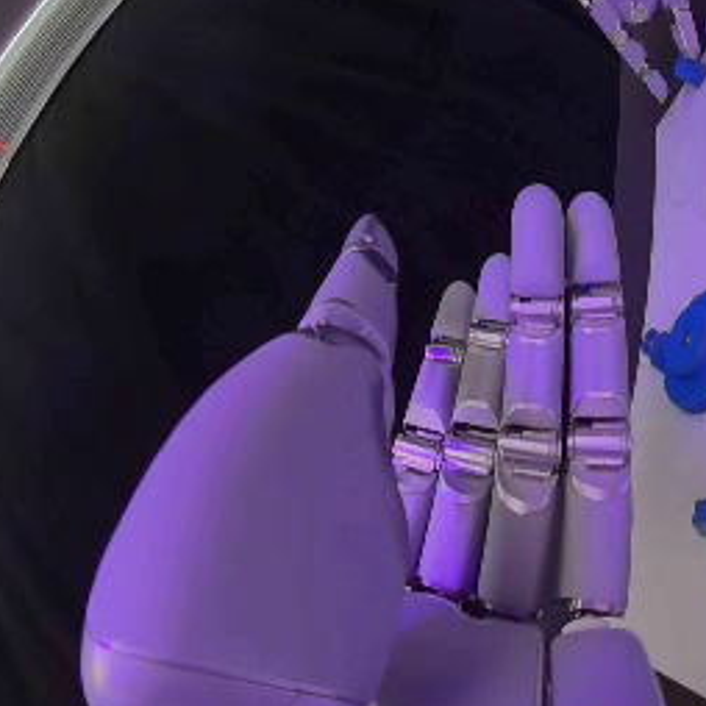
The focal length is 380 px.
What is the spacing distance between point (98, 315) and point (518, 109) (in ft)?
2.81

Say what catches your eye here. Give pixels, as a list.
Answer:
- blue gear [699,351]

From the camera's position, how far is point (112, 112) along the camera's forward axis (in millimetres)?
763

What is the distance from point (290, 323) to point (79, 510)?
0.49 meters

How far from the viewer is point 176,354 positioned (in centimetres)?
59.5

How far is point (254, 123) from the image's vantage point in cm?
67.5

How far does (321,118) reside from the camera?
0.66 meters

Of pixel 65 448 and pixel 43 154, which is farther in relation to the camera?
pixel 43 154

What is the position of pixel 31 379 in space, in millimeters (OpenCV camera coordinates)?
(-686, 40, 625)

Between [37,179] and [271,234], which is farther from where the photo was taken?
[37,179]

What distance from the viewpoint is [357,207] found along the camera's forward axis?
60.9cm

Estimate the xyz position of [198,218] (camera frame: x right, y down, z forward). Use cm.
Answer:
(-28.4, -20.2, 64.5)

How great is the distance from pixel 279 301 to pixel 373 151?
268 mm

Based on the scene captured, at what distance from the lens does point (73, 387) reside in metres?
0.61

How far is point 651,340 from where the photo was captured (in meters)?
0.21

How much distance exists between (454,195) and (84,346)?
71.8 cm

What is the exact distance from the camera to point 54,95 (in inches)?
33.37
